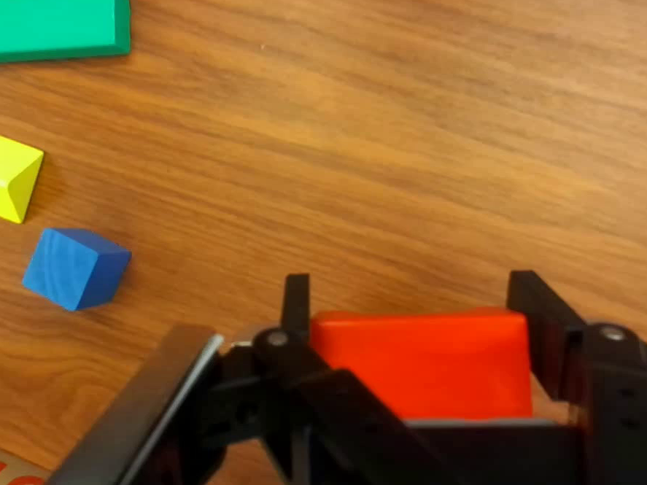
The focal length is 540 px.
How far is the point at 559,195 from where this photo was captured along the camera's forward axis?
23.5 cm

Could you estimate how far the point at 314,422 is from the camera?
0.303 ft

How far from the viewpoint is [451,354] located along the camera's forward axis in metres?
0.149

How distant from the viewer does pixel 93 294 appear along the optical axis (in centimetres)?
25.1

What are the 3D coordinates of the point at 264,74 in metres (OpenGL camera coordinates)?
(-0.028, 0.081, -0.256)

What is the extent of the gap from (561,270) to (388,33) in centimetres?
13.2

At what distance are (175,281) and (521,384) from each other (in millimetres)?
174

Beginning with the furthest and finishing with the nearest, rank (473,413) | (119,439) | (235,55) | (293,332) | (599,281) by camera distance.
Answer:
(235,55) → (599,281) → (473,413) → (293,332) → (119,439)

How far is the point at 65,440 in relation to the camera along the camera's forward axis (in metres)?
0.275

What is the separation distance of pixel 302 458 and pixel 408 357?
55 millimetres

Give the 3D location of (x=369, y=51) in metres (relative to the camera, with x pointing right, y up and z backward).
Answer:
(0.021, 0.089, -0.248)

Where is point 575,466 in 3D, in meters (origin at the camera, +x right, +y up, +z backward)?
(0.041, -0.036, -0.086)

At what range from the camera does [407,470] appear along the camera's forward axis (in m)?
0.074

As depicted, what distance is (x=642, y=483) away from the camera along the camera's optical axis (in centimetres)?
7.3

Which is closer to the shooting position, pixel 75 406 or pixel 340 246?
pixel 340 246

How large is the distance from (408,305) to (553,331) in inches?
4.42

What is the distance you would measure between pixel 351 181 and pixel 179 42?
0.360ft

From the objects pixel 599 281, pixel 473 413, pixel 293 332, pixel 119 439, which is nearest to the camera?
pixel 119 439

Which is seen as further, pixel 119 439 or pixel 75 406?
pixel 75 406

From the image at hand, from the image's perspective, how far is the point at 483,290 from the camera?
241mm

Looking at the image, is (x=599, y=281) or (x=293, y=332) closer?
(x=293, y=332)

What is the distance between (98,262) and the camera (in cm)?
24.2

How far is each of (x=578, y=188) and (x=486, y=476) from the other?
182mm
